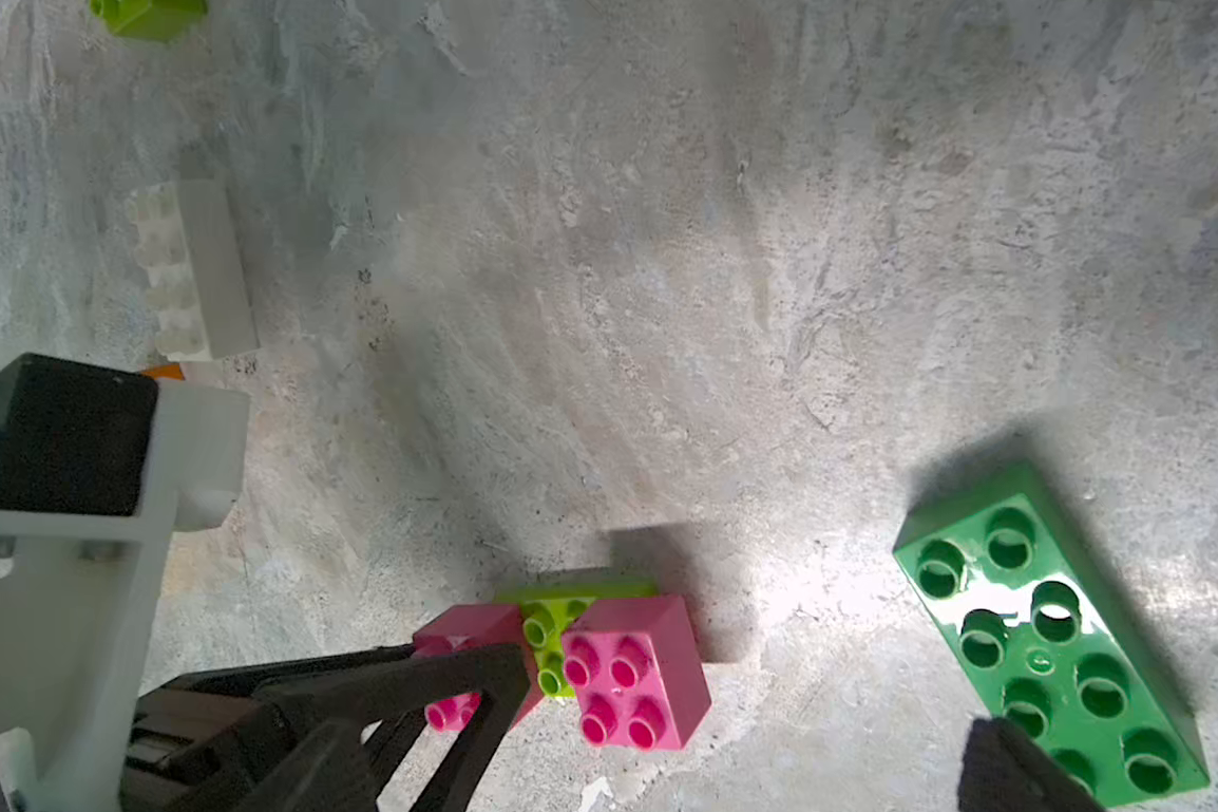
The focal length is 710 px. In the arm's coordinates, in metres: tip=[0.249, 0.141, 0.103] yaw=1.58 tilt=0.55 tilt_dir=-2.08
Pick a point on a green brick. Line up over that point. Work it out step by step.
Green brick: at (1048, 628)
Going straight down, the gripper lands at: (844, 491)
Gap right in the picture ≈ 0.047 m
Gap up in the picture ≈ -0.012 m
Picture right, in the arm's axes = (cos(yaw), sin(yaw)) = (cos(1.58), sin(1.58)) = (-0.009, 1.000)
Picture up, in the arm's axes = (-sin(yaw), cos(yaw)) = (-1.000, -0.009)
Move = gap right * picture right + gap up * picture up = 0.047 * (-0.009, 1.000) + (-0.012) * (-1.000, -0.009) = (0.012, 0.047) m
Goal = tip + move = (0.249, 0.141) + (0.012, 0.047) = (0.261, 0.188) m
Length of the move = sqrt(0.012^2 + 0.047^2) = 0.049 m
Lined up before the move (within 0.02 m)? 0.049 >= 0.02, so no
